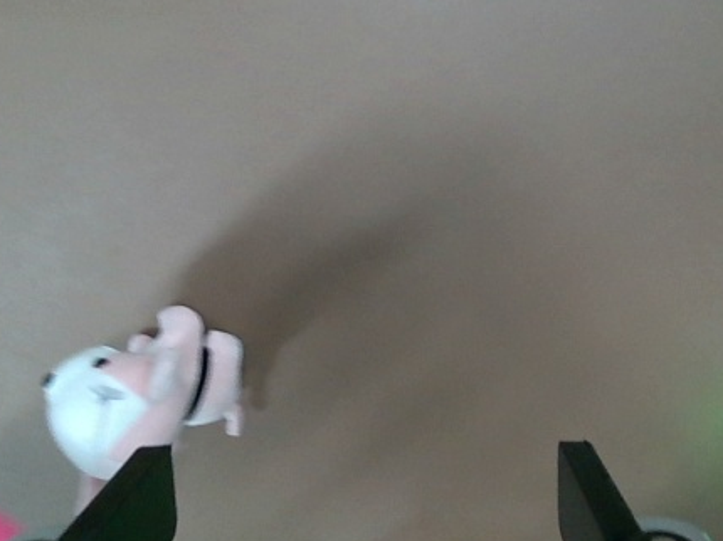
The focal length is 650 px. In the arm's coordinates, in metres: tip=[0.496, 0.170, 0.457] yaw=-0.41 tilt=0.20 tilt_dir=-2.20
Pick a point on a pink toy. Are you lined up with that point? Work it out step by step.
Pink toy: pixel (115, 402)
Spot straight below the gripper: (413, 129)
Error right in the picture ≈ -0.246 m
Error up in the picture ≈ -0.200 m
Picture right, in the arm's axes = (cos(yaw), sin(yaw)) = (cos(-0.41), sin(-0.41)) = (0.917, -0.399)
Picture up, in the arm's axes = (-sin(yaw), cos(yaw)) = (0.399, 0.917)
Move = error right × picture right + error up × picture up = -0.246 × (0.917, -0.399) + (-0.200) × (0.399, 0.917) = (-0.305, -0.085) m
Goal = tip + move = (0.496, 0.170) + (-0.305, -0.085) = (0.191, 0.085) m
Length of the move = √((-0.305)² + (-0.085)²) = 0.317 m
Lined up (within 0.02 m)? 0.317 ≥ 0.02, so no
